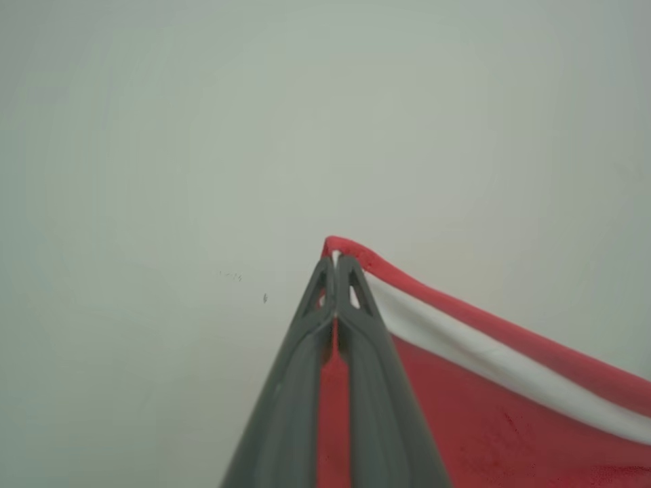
Give me the range from the camera to the surface at (160, 145). I need it in centimetres.
37.8

Would the surface at (138, 183) be more than 20 centimetres from the camera in this shot? Answer yes or no.
yes

Using depth, how far is the surface at (160, 145) from the surface at (206, 37)? I need it in centimetres.
13.6

Estimate how far the surface at (182, 41) lies from the surface at (138, 183) in the physical scene. I need it in centimetres.
16.9

How far would I have to move to get from the surface at (214, 58) to the surface at (180, 179) in a straight line? I need it in centimetres.
14.6

what depth is the surface at (182, 41) at
I need it in centimetres.
37.7

What depth does the camera see the surface at (180, 179) at? I need it in centimetres.
38.9

What is the depth value of the surface at (206, 37)? I need it in centimetres.
38.3

